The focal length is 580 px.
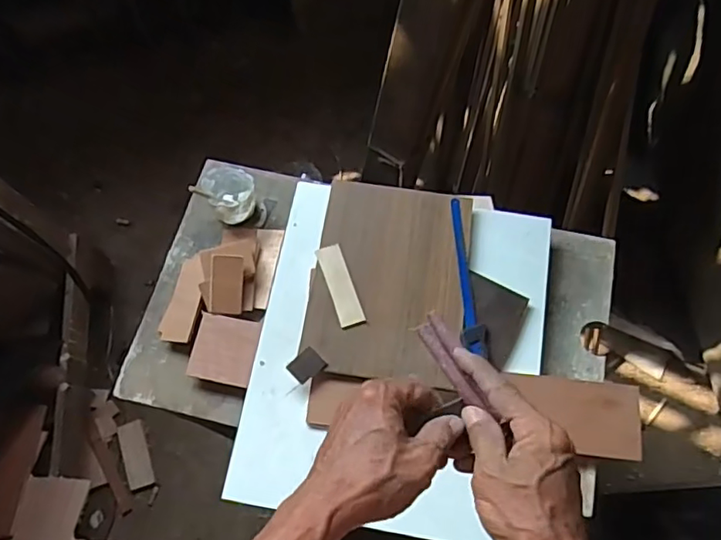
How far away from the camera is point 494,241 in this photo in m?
0.727

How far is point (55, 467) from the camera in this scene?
1.057m

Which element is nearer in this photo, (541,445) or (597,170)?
(541,445)

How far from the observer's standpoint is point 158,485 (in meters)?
1.200

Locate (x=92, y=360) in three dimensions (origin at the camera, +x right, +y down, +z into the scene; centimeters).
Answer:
(-57.6, 19.5, 124.0)

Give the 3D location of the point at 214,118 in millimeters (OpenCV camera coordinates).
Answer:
(-378, -392, 1492)

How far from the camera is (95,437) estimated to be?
4.007ft

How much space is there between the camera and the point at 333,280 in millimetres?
700

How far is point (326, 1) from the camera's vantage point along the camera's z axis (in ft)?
4.639

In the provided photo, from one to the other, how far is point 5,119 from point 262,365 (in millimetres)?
1146

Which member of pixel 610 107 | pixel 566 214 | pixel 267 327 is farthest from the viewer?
pixel 566 214

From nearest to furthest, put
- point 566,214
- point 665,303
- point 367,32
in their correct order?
point 566,214
point 665,303
point 367,32

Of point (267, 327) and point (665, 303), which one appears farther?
point (665, 303)

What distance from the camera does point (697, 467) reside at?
3.884 ft

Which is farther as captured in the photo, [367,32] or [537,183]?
[367,32]

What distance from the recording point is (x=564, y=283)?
0.739m

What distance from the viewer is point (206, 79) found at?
147.1cm

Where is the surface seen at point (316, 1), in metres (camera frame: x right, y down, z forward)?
(-0.107, -0.657, 1.416)

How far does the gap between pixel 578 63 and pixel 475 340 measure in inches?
23.51

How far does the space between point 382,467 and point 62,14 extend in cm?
144.0

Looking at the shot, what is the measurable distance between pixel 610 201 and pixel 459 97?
0.369m

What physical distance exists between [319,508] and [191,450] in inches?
38.11

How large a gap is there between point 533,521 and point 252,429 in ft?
1.303
